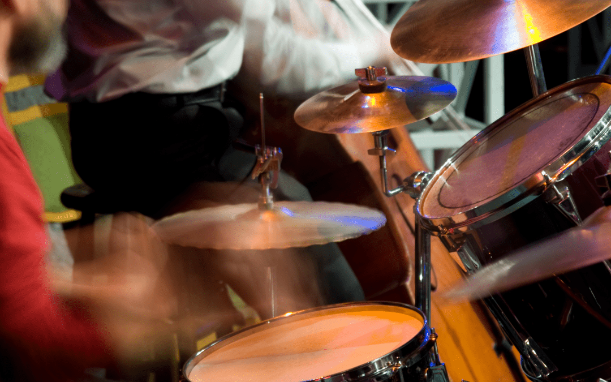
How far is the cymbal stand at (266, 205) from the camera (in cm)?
290.9
